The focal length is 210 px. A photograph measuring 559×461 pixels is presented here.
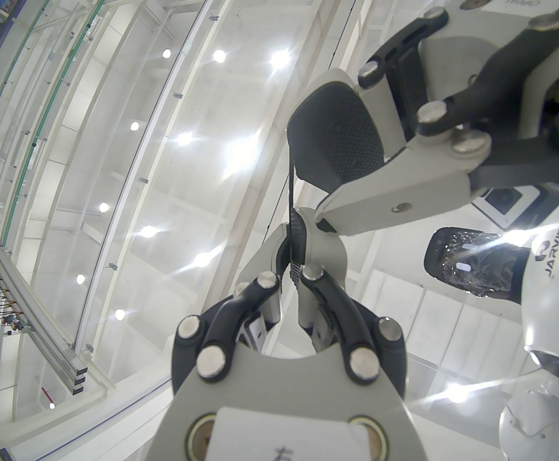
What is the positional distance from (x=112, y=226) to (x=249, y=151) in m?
2.90

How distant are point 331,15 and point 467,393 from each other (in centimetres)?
740.9

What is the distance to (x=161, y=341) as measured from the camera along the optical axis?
13.594 feet

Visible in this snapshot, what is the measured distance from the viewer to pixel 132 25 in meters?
3.62

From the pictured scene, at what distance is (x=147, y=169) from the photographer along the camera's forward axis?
12.407 ft

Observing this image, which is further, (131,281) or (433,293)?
(131,281)

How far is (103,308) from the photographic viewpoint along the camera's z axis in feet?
12.44

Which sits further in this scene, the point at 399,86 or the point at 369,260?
the point at 369,260

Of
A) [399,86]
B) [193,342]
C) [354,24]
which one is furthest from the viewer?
[354,24]

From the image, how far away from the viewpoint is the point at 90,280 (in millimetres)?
3889

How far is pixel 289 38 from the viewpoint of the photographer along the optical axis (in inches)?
156.06

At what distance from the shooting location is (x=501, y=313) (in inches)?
126.95

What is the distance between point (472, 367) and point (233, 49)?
24.350 ft

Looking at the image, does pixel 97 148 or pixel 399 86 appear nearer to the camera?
pixel 399 86

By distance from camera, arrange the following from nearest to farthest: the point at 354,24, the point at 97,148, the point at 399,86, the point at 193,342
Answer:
the point at 193,342
the point at 399,86
the point at 354,24
the point at 97,148

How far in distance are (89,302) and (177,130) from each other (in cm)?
383.4

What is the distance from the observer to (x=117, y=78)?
3.77 meters

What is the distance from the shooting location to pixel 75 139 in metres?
3.60

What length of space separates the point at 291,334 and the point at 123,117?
5.54 meters

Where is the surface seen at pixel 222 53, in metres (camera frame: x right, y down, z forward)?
(-1.437, -3.465, 4.157)

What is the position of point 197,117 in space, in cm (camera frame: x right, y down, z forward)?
(-192.3, -211.6, 418.5)

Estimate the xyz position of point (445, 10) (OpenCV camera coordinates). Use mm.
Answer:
(61, -83, 76)

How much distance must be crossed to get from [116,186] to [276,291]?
540.9cm
